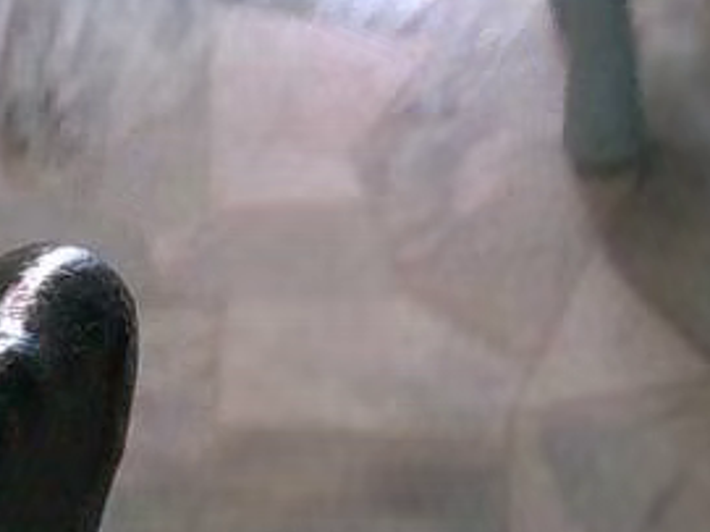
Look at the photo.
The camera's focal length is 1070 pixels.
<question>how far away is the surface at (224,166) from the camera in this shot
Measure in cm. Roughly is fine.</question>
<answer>116 cm</answer>
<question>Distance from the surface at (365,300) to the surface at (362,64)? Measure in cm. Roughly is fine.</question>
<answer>34 cm</answer>
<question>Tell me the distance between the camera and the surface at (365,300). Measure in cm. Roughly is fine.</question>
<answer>100 cm</answer>
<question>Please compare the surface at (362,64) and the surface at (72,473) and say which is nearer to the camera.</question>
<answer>the surface at (72,473)</answer>
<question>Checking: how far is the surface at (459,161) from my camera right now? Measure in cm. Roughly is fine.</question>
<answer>108 cm</answer>
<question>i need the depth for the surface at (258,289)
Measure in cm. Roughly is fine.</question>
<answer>103 cm</answer>
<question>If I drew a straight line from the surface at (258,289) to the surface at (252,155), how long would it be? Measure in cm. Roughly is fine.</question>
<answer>19 cm</answer>
